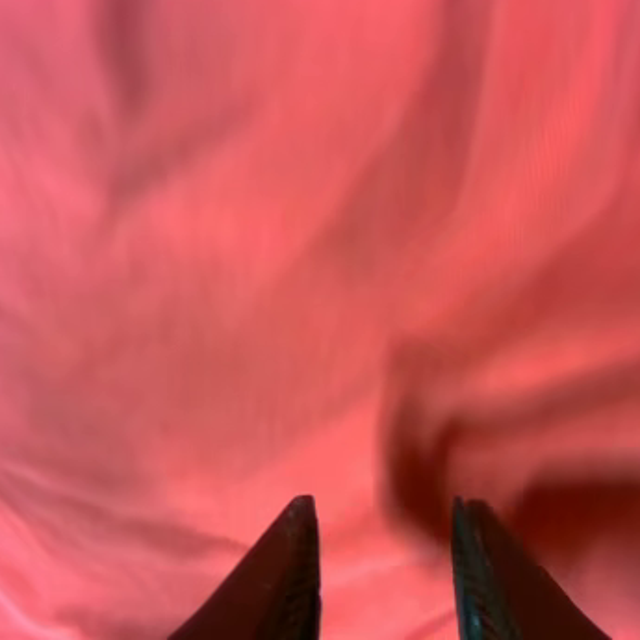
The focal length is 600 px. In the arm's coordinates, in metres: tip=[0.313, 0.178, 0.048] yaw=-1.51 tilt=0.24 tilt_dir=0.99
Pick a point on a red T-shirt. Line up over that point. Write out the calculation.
Red T-shirt: pixel (381, 242)
Going straight down, the gripper lands at: (446, 372)
Gap right in the picture ~ -0.017 m
Gap up in the picture ~ 0.033 m
Picture right, in the arm's axes = (cos(yaw), sin(yaw)) = (cos(-1.51), sin(-1.51)) = (0.061, -0.998)
Picture up, in the arm's axes = (-sin(yaw), cos(yaw)) = (0.998, 0.061)
Move = gap right * picture right + gap up * picture up = -0.017 * (0.061, -0.998) + 0.033 * (0.998, 0.061) = (0.032, 0.019) m
New position = tip + move = (0.313, 0.178) + (0.032, 0.019) = (0.345, 0.197) m
Length of the move = sqrt(0.032**2 + 0.019**2) = 0.037 m
Already lined up (within 0.02 m)? 0.037 >= 0.02, so no
